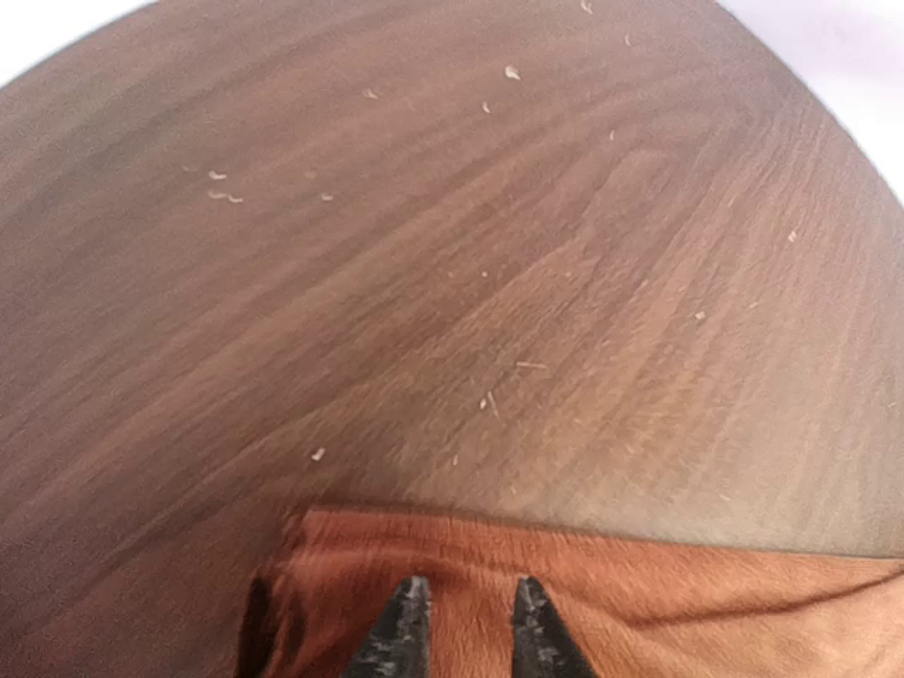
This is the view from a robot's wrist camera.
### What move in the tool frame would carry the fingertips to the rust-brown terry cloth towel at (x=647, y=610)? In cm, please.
Right by 5.8 cm, then down by 4.3 cm, then forward by 2.3 cm.

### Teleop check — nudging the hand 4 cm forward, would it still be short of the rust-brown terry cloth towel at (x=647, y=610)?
Nope.

